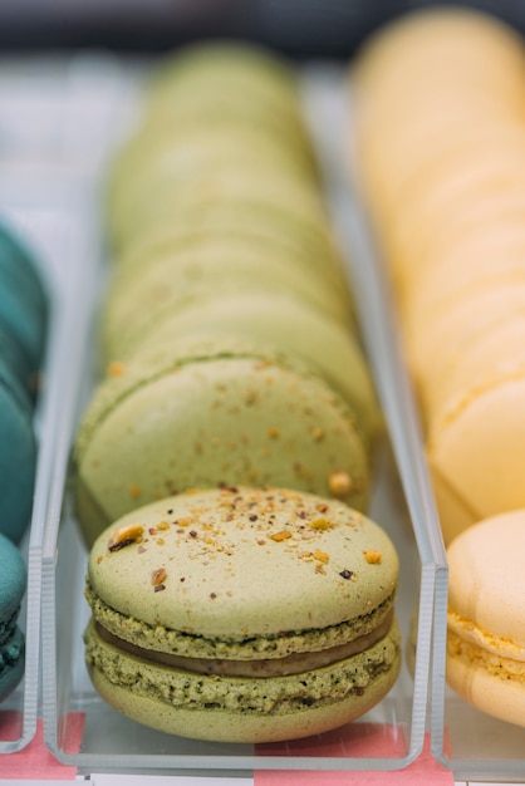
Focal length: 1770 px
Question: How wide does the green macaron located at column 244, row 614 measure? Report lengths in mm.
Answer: Approximately 44 millimetres.

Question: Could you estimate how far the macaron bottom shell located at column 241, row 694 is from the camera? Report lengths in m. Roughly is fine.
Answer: Approximately 0.26 metres.

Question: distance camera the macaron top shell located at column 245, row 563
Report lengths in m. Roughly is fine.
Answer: Approximately 0.26 metres.

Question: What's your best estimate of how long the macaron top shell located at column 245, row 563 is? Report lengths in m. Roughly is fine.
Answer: Approximately 0.05 metres.

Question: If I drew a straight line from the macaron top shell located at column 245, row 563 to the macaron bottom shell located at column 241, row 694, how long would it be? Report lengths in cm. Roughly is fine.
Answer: Approximately 2 centimetres.

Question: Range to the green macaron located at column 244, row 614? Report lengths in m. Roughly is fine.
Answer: Approximately 0.25 metres.

